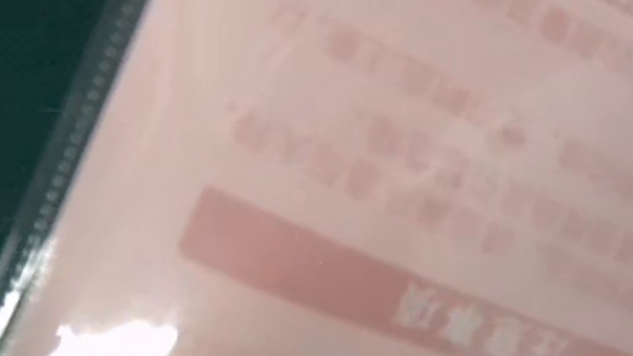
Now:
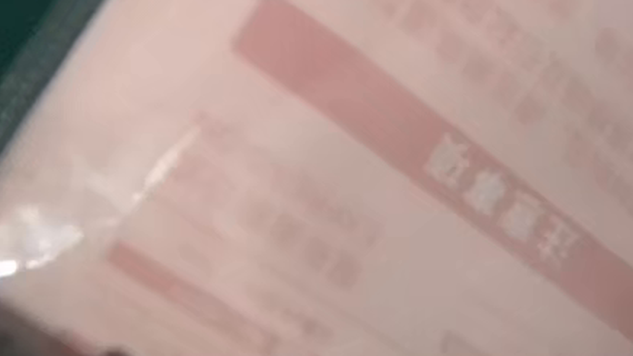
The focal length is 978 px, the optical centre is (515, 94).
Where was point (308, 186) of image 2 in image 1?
moved
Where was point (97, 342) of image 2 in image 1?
moved
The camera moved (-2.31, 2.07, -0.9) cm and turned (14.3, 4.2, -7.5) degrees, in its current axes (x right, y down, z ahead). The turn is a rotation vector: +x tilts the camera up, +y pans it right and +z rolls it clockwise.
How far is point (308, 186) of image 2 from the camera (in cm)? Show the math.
Match in image 1: it moved, so can't triangulate
Depth ≈ 8.6 cm
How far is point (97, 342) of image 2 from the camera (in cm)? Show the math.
Match in image 1: it moved, so can't triangulate
Depth ≈ 8.0 cm
